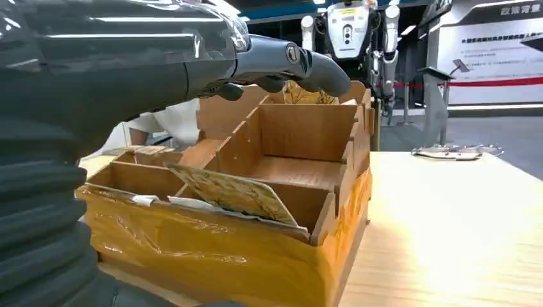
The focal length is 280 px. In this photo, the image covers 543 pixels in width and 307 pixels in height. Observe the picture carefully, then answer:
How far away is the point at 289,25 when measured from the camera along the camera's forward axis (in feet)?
22.031
